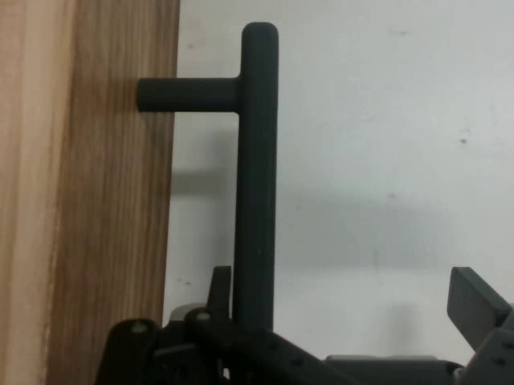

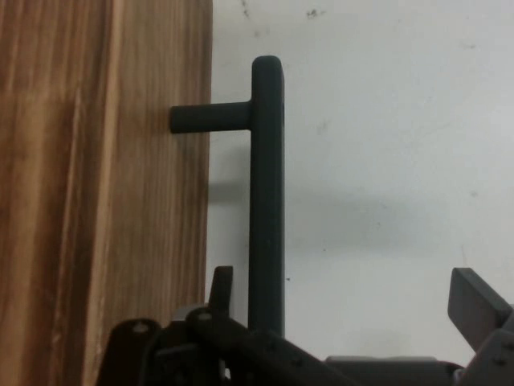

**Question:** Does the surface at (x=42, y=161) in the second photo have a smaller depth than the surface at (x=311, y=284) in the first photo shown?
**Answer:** yes

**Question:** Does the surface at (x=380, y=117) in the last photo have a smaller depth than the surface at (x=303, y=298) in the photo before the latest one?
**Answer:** no

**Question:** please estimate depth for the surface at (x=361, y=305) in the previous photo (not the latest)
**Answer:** 23.8 cm

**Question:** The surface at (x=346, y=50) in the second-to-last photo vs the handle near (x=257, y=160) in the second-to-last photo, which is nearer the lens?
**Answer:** the handle near (x=257, y=160) in the second-to-last photo

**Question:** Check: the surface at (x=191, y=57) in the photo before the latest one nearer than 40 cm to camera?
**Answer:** yes

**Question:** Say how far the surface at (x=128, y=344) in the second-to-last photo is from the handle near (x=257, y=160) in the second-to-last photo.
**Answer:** 7.0 cm

